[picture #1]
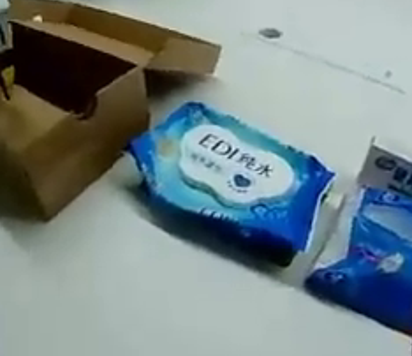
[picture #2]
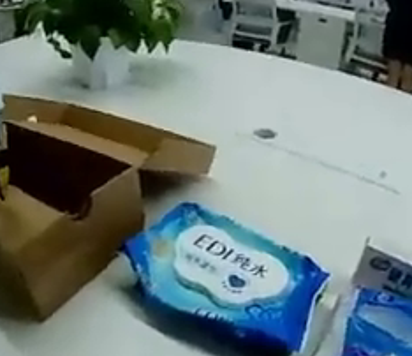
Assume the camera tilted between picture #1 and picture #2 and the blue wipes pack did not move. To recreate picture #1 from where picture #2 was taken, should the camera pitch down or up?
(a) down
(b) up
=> a
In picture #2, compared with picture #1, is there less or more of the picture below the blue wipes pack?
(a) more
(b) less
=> b
